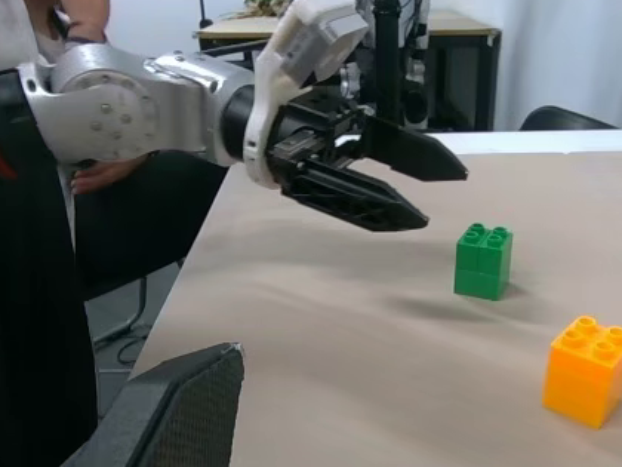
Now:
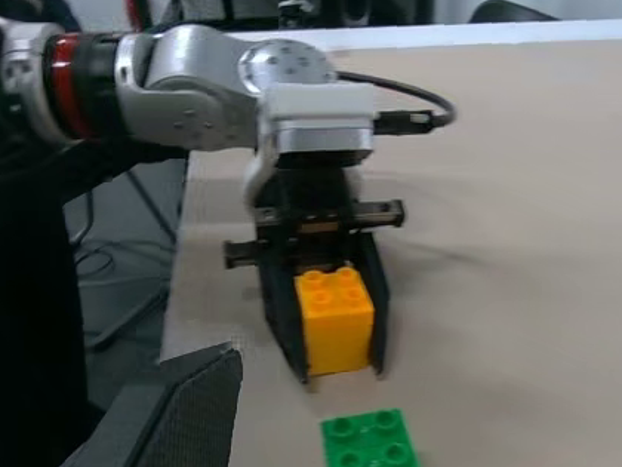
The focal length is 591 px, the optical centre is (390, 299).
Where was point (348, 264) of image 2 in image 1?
moved
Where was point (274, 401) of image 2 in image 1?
out of view
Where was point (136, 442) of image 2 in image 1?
on the gripper
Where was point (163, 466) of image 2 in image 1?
on the gripper
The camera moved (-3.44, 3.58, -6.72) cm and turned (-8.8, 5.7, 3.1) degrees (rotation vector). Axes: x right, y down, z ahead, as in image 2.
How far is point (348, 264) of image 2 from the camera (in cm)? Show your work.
Same point in image 1: it moved, so can't triangulate
Depth by eye: about 29.7 cm
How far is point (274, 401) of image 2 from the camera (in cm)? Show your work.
Same point in image 1: out of view, so can't triangulate
Depth by eye: about 26.7 cm
